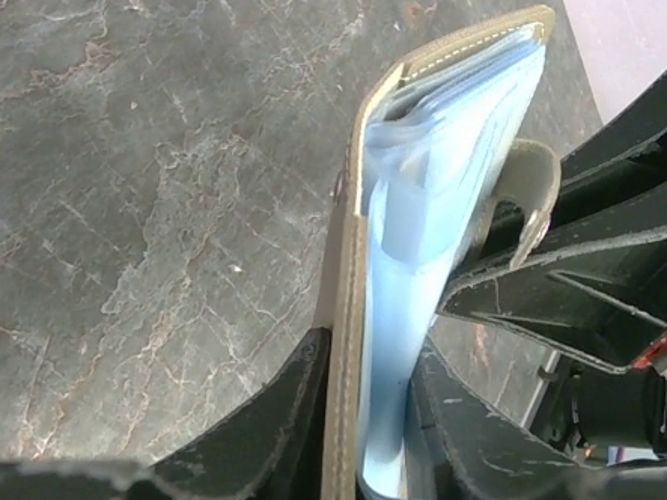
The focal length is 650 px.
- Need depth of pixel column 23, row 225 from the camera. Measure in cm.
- Estimated at 21.3 cm.
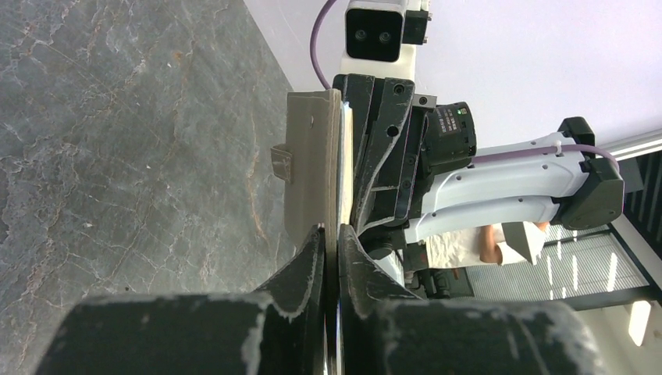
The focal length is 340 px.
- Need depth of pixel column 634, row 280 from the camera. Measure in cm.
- Estimated at 365.6 cm.
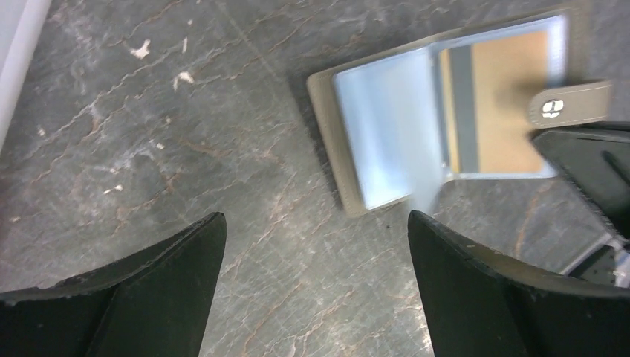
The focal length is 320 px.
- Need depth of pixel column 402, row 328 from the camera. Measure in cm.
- Estimated at 28.8 cm.
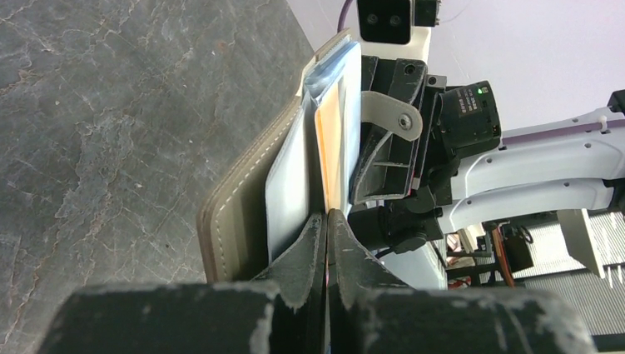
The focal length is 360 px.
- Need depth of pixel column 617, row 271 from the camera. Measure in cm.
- Estimated at 363.8 cm.
